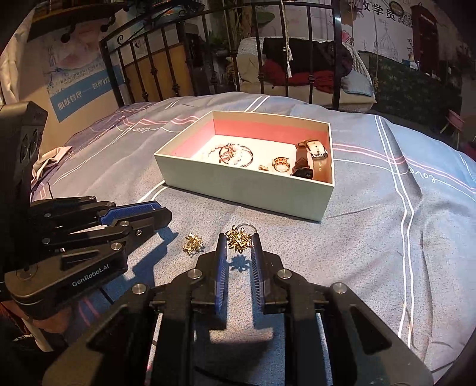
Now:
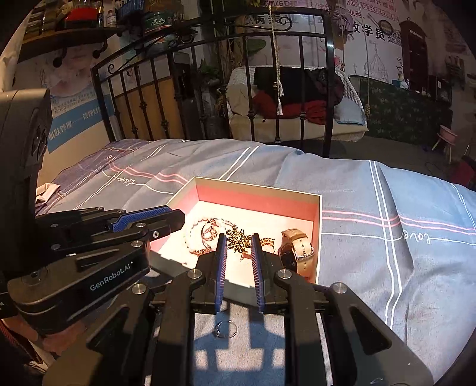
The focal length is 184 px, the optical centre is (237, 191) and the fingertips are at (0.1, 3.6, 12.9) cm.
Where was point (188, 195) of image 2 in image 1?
[204, 128]
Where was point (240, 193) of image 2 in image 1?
[254, 123]
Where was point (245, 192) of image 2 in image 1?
[259, 122]
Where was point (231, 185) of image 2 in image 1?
[246, 116]
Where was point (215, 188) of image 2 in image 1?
[231, 121]
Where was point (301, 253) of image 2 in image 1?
[316, 152]
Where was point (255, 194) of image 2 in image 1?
[269, 124]
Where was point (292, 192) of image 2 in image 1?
[303, 120]
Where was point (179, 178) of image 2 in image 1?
[195, 118]
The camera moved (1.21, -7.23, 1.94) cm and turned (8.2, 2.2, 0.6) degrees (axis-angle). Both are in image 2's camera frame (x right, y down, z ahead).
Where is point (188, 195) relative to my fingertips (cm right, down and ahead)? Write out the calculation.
In image 1: (204, 128)
Lens distortion: too large to triangulate
Depth by eye ≈ 28.4 cm
Right of the camera ≈ -7.8 cm
Down from the camera ≈ 0.6 cm
Offset = (right, down, depth) - fingertips = (-7.8, 0.6, 28.4) - (0.1, 3.6, 12.9) = (-7.9, -3.0, 15.5) cm
Between the fingers? no
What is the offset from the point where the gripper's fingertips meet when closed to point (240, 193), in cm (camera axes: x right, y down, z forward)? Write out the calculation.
In image 1: (254, 123)
Lens distortion: too large to triangulate
Depth by eye ≈ 27.6 cm
Right of the camera = (x - centre x) * depth / focal length = (240 - 237) * 27.6 / 184 = 0.5 cm
Down from the camera = (y - centre y) * depth / focal length = (193 - 191) * 27.6 / 184 = 0.3 cm
Offset = (right, down, depth) - fingertips = (0.5, 0.3, 27.6) - (0.1, 3.6, 12.9) = (0.4, -3.3, 14.7) cm
Between the fingers? no
